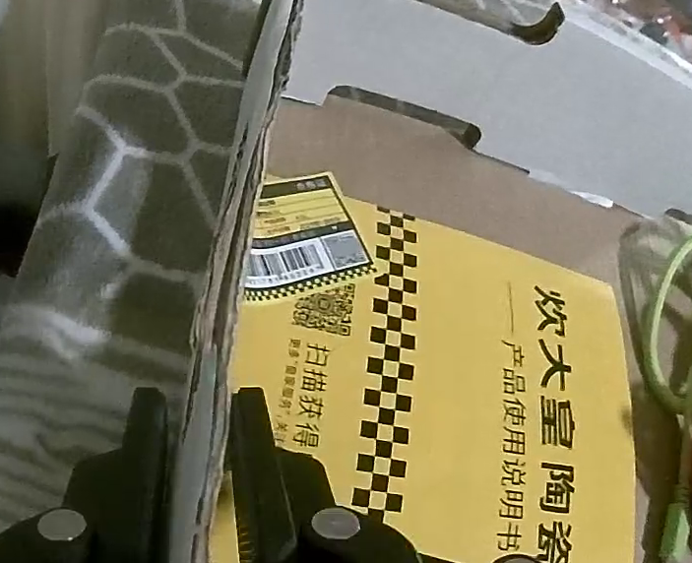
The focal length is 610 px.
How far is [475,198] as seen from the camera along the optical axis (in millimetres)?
193

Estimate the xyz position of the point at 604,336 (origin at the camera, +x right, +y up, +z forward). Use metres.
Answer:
(0.086, -0.018, 0.188)

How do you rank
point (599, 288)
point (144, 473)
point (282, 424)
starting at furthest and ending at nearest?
point (599, 288) > point (282, 424) > point (144, 473)

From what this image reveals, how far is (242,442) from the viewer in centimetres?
9.5

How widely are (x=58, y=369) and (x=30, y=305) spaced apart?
0.061 ft

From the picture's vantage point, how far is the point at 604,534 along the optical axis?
0.156 m

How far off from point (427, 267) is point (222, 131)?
0.073 metres

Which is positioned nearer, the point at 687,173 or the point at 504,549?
the point at 504,549

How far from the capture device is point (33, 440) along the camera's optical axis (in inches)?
4.88

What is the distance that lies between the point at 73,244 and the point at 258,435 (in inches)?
3.28

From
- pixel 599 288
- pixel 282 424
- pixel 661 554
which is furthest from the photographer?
pixel 599 288

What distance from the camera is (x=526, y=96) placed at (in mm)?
179

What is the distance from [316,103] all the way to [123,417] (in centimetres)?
11.1

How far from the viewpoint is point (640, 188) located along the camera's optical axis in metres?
0.211

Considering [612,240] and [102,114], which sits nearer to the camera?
[102,114]

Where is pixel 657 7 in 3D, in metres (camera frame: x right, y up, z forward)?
(0.454, 0.362, 0.709)

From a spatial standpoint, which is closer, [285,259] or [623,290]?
[285,259]

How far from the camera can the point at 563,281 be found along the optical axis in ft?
0.626

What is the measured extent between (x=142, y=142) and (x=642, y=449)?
0.183m

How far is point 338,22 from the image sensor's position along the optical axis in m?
0.158

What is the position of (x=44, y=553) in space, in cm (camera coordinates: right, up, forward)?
(-3.5, -3.4, 6.3)

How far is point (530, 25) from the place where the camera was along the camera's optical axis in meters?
0.157

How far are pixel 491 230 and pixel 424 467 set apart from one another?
8.0cm
